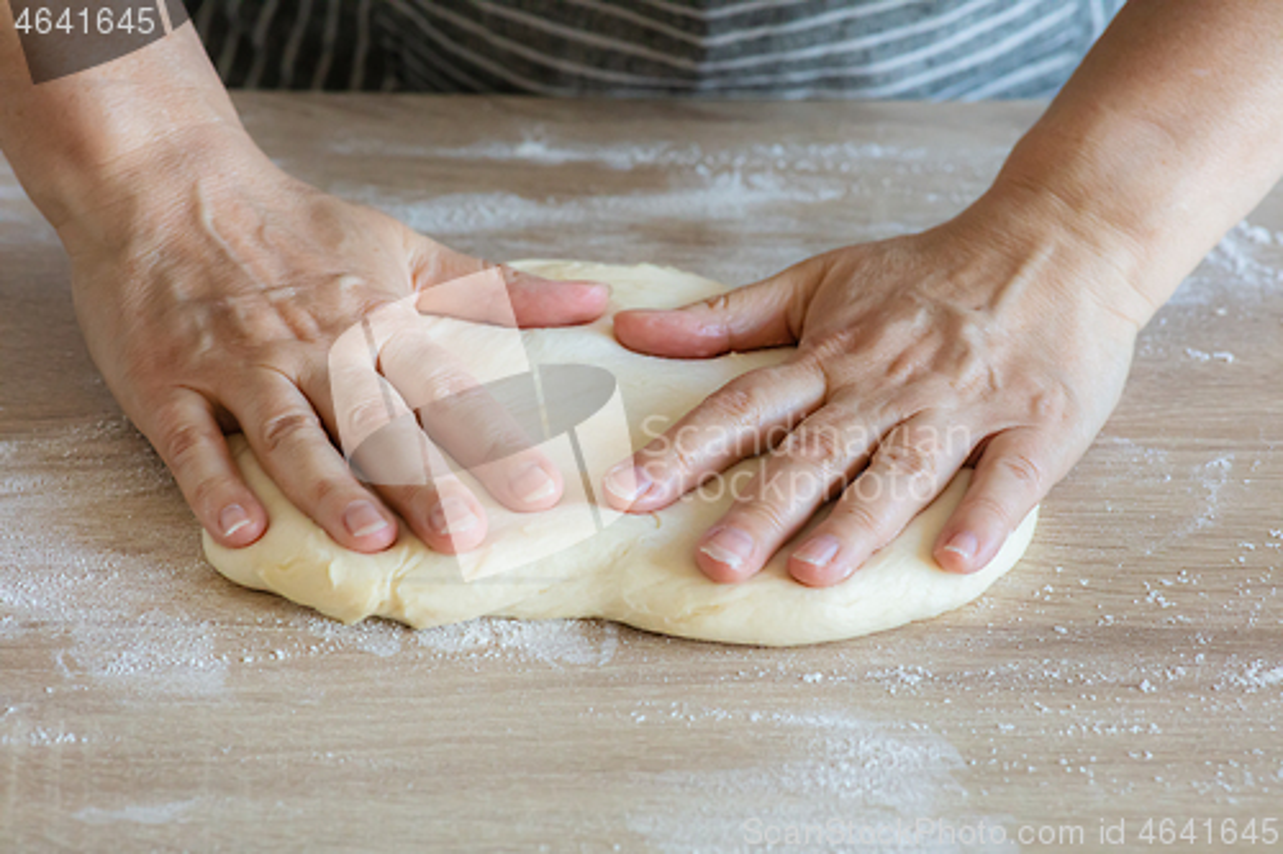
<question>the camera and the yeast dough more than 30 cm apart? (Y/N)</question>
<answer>Y</answer>
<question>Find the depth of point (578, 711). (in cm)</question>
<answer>About 45.5 cm</answer>
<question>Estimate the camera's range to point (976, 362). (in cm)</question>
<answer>About 52.3 cm</answer>
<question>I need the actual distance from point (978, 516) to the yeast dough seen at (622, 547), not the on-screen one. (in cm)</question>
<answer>About 11.7 cm</answer>
